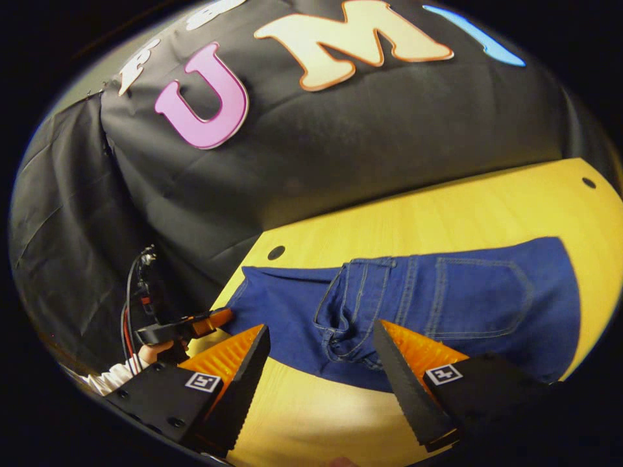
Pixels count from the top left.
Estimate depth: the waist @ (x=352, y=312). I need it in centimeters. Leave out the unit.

26.0

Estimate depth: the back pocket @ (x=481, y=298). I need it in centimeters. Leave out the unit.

17.7

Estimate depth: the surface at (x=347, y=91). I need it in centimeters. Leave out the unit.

29.6

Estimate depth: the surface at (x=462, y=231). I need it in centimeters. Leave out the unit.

27.8

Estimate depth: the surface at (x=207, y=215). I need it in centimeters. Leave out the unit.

59.0

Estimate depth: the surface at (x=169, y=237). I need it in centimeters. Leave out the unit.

70.4

